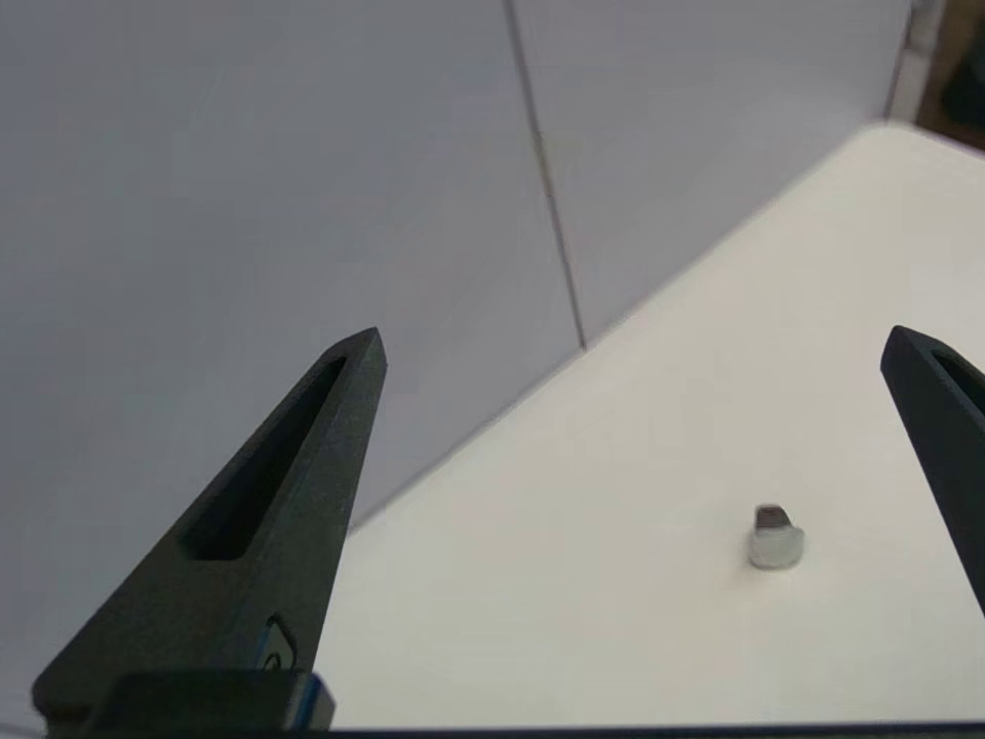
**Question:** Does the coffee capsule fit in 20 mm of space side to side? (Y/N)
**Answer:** N

